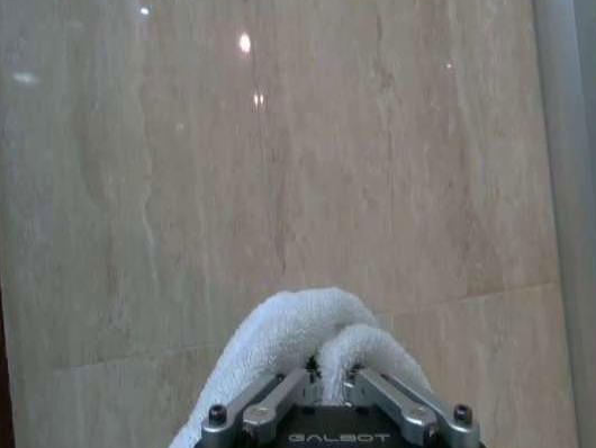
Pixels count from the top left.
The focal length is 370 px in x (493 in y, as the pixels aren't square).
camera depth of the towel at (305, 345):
6.6in
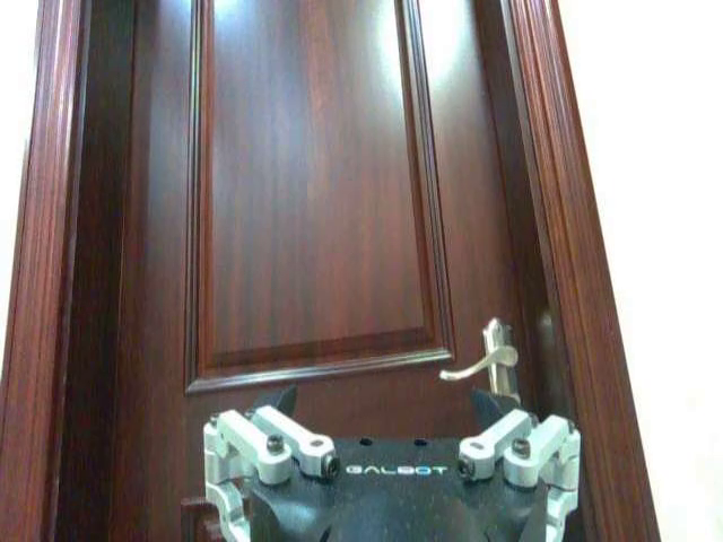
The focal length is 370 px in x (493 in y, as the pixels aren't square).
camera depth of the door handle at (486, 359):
20.9in
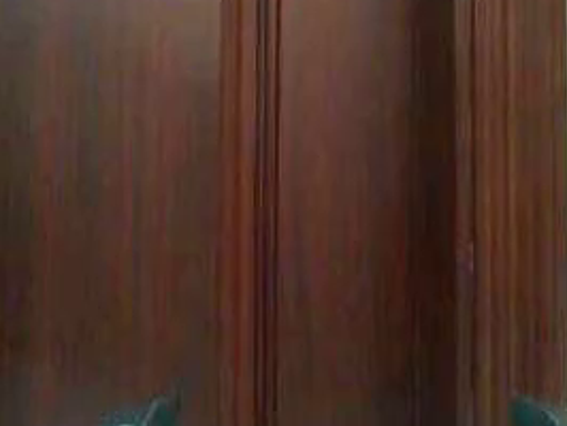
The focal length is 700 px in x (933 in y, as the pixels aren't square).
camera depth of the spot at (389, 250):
22.2in
